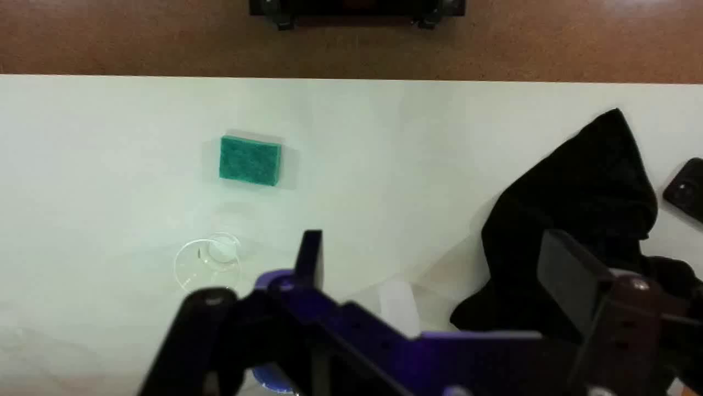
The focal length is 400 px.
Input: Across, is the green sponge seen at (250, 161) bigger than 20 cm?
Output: Nope
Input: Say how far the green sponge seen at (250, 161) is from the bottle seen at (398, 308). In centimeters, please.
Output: Roughly 30.0 cm.
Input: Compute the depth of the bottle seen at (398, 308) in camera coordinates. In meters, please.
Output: Roughly 0.580 m from the viewpoint.
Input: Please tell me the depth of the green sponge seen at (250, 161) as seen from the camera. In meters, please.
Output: It's about 0.579 m away.
